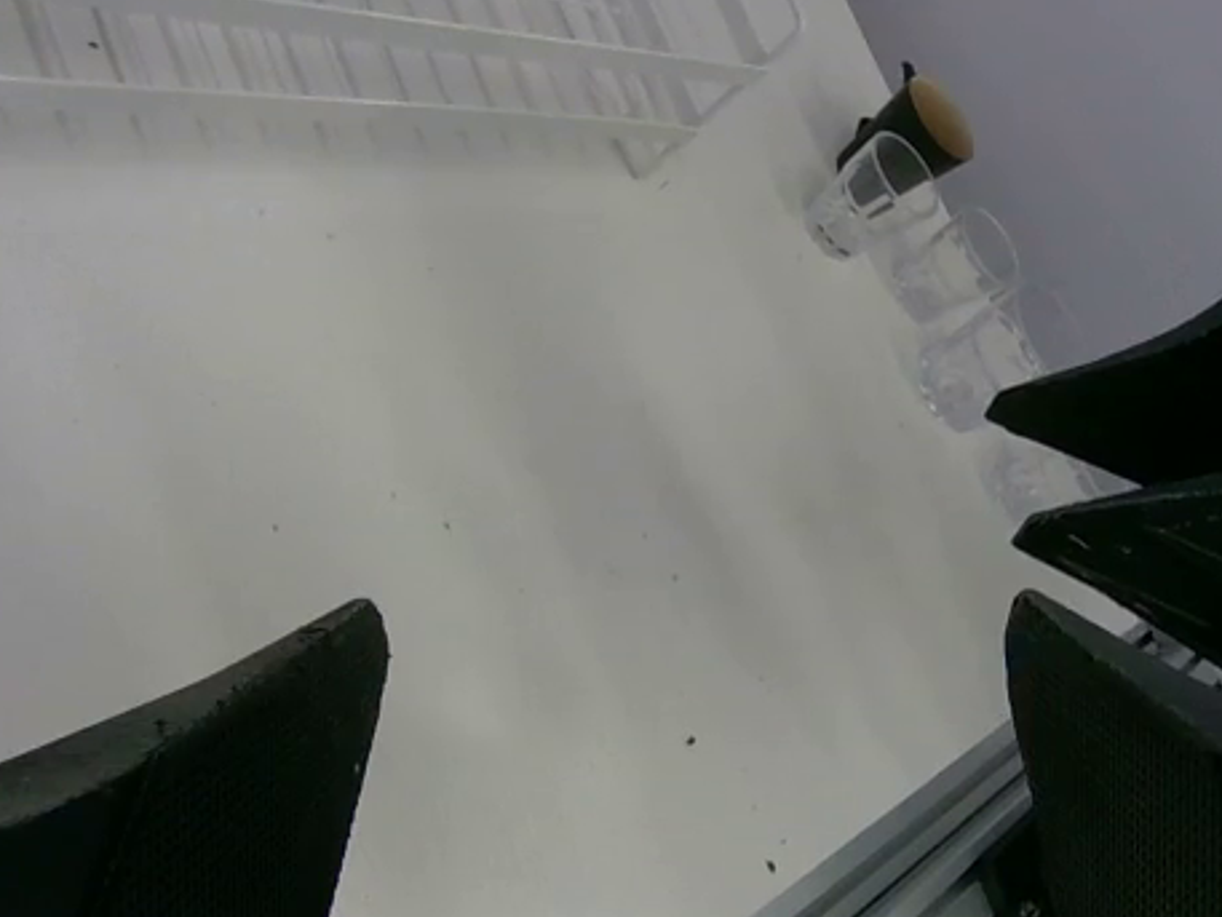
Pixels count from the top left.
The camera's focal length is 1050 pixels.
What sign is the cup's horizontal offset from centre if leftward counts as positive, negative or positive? negative
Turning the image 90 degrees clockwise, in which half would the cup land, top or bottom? bottom
